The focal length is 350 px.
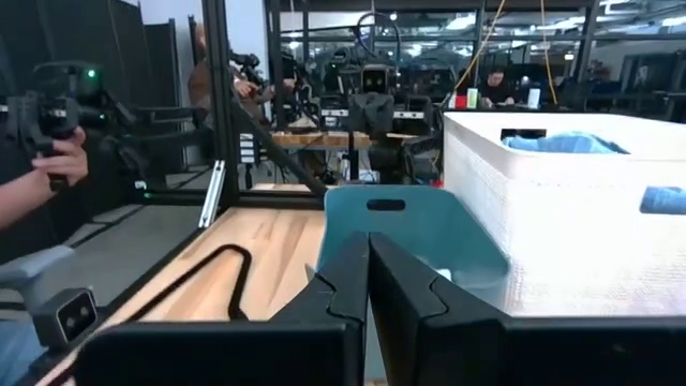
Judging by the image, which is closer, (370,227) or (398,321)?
(398,321)

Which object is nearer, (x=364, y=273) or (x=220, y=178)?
(x=364, y=273)

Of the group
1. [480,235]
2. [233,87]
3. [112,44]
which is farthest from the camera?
[112,44]

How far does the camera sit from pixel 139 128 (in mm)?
785

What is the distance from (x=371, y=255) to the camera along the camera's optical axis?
0.299ft

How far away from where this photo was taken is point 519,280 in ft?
1.078

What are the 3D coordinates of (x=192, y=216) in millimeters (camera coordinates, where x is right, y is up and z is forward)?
(-314, -50, 736)

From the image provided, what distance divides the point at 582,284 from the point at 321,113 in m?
1.807

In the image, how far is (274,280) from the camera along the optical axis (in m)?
0.498

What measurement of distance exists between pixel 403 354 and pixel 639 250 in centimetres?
34.4

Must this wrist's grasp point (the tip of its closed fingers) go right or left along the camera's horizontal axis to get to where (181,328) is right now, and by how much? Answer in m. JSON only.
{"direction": "left", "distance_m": 0.027}

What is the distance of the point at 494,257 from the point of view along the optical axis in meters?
0.343

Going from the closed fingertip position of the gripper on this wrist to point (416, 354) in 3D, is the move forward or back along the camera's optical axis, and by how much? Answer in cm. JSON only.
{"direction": "back", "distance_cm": 4.5}

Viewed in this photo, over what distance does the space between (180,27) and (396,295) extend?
13.425ft

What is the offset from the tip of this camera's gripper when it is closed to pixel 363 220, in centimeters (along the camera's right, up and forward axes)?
(2.5, -2.5, 43.5)

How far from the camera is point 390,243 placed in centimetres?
9.7

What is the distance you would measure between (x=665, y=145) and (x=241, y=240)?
66.1 centimetres

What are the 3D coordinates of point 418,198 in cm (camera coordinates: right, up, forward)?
(11.8, -1.0, 53.2)

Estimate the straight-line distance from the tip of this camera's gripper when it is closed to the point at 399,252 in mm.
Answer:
21

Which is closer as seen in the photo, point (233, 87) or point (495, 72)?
point (233, 87)

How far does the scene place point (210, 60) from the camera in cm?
68.9

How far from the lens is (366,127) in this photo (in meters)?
0.591

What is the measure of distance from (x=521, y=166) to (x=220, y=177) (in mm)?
602

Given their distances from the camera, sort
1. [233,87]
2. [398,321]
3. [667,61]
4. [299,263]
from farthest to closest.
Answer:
[667,61] → [233,87] → [299,263] → [398,321]

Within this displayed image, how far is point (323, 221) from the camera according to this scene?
0.704 meters

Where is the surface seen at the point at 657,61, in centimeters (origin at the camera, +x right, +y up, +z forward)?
(357.3, 147.3, 390.9)

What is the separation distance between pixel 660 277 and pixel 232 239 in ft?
1.886
